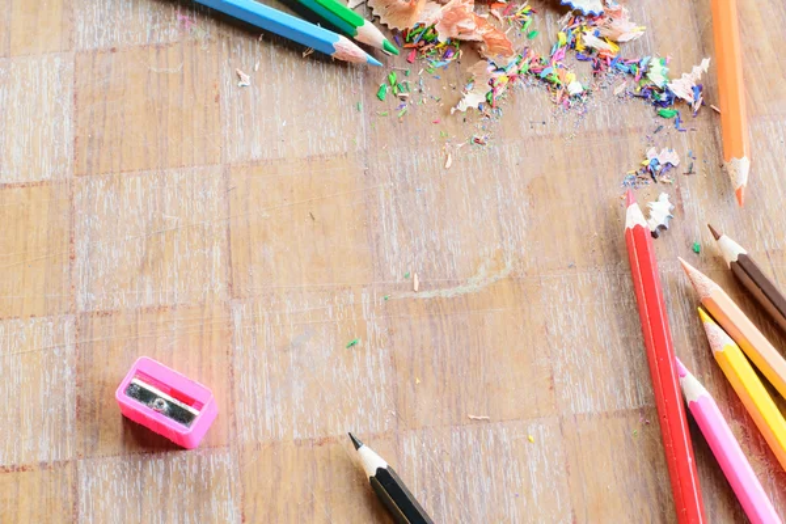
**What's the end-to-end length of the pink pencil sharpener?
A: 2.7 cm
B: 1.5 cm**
A

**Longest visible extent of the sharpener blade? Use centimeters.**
2.0 cm

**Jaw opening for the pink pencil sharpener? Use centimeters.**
1.7 cm

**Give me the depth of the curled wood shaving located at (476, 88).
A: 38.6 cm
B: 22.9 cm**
A

